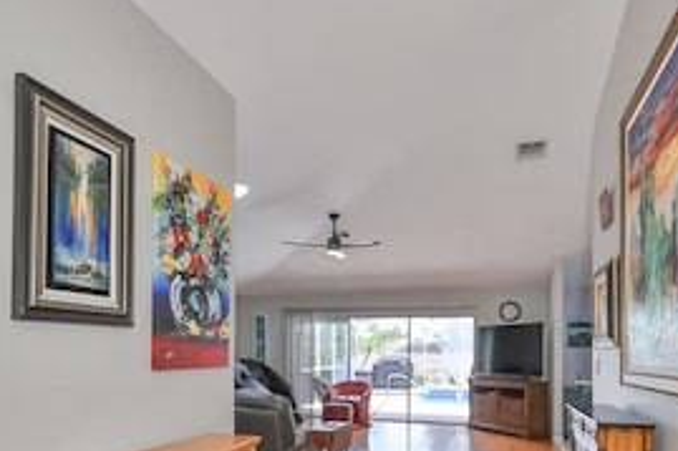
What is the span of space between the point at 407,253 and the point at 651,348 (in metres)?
5.44

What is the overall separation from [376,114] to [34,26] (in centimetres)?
265

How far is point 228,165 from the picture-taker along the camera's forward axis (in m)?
3.70

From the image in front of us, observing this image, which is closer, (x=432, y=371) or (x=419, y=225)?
(x=419, y=225)

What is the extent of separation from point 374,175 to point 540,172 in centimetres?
173

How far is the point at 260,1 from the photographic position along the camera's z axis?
3.07 m

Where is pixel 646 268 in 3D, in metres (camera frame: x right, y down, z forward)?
(1.49, 0.23, 2.74)

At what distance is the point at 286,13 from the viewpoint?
3191mm

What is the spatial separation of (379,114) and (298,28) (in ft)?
4.63

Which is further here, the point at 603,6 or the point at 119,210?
the point at 603,6

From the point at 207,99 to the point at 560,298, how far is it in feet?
20.2

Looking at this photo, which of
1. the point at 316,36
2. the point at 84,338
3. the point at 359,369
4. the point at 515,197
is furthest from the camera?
the point at 359,369

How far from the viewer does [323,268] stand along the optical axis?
8732 millimetres

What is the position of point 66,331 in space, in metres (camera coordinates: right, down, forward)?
(-1.10, 0.45, 2.31)

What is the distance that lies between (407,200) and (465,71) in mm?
2576

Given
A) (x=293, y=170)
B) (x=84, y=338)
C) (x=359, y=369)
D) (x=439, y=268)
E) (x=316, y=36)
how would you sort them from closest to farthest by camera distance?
(x=84, y=338), (x=316, y=36), (x=293, y=170), (x=439, y=268), (x=359, y=369)

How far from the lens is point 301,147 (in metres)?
4.78

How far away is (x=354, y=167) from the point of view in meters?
5.55

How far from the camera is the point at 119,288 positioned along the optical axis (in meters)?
2.62

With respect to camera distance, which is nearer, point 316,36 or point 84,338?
point 84,338

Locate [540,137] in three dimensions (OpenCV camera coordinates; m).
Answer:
(1.87, -0.73, 5.51)

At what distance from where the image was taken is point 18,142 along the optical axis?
2230mm

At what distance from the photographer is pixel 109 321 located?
2.53 meters
